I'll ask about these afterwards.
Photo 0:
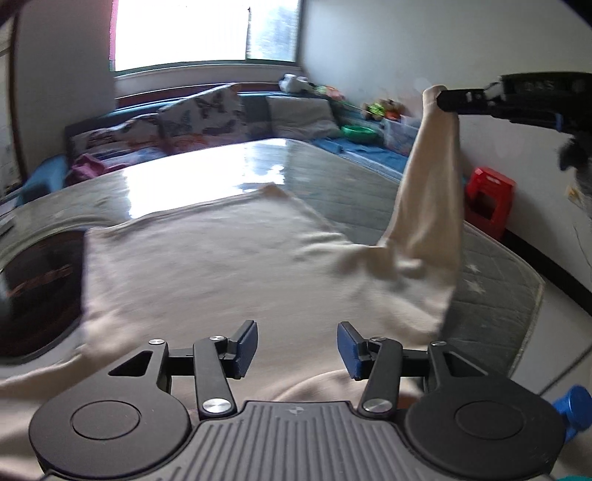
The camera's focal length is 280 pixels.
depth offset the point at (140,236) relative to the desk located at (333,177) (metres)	-0.20
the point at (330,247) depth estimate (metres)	0.29
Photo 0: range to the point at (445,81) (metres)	1.56
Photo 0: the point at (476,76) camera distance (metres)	1.34
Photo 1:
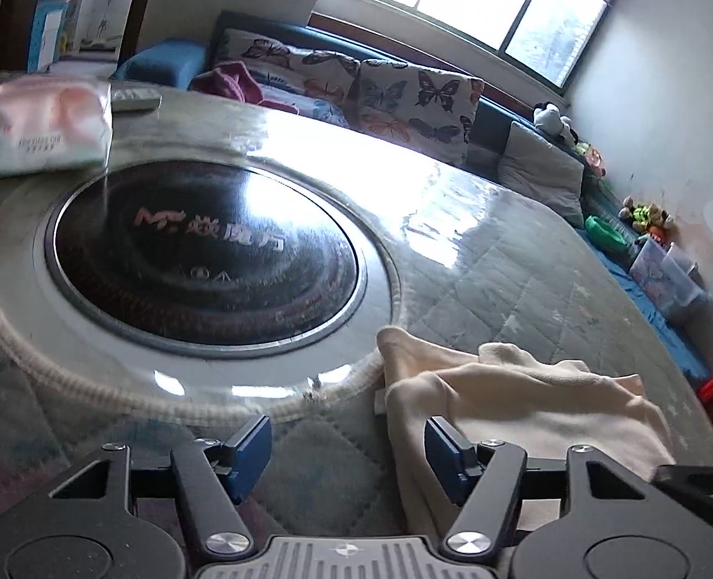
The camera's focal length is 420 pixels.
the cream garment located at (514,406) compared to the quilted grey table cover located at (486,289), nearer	cream garment
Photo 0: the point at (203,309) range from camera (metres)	0.21
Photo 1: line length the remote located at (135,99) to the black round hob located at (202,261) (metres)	0.29
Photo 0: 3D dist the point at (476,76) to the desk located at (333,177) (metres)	1.90
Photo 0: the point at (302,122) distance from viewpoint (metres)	2.05
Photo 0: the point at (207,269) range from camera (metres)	0.25
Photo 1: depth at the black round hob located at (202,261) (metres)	0.26
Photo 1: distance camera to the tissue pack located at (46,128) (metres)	0.23
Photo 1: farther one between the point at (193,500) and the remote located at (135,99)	remote located at (135,99)
